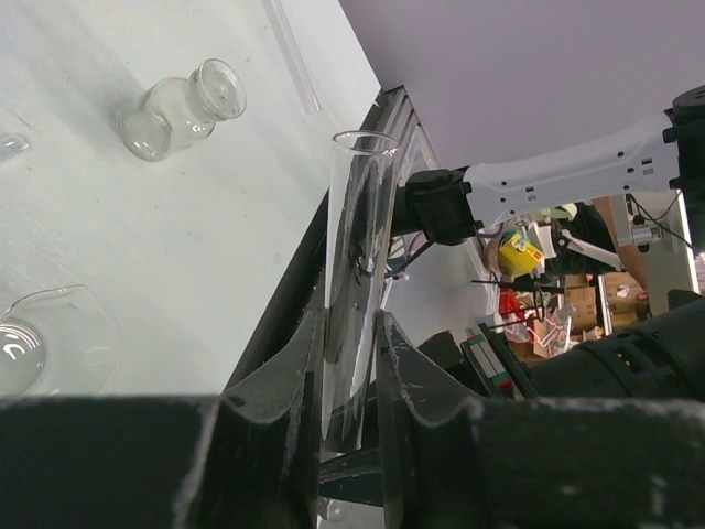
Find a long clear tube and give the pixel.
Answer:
(359,243)

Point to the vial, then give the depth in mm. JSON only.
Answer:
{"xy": [182, 108], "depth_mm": 282}

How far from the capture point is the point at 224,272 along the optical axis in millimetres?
368

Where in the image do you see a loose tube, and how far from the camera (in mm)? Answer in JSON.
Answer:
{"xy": [295, 55], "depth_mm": 509}

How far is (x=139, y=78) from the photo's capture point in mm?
326

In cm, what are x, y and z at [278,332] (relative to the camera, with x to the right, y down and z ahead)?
(-7.5, 6.2, 41.5)

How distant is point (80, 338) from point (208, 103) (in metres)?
0.167

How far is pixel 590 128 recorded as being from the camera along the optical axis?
0.742 meters

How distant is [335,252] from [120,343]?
0.715 feet

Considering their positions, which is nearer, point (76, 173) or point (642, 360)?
point (642, 360)

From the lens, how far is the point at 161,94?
282 millimetres

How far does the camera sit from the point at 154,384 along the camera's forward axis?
29.9 cm

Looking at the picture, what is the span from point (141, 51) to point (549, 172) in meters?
0.388

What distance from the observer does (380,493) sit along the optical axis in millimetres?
174

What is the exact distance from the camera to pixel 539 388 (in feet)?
0.616

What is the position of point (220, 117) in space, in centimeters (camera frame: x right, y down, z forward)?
(-8.9, -9.9, 28.2)

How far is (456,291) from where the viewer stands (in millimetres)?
851

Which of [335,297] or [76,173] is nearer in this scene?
[335,297]

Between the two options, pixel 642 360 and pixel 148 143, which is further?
pixel 148 143

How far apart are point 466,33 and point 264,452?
0.765 meters
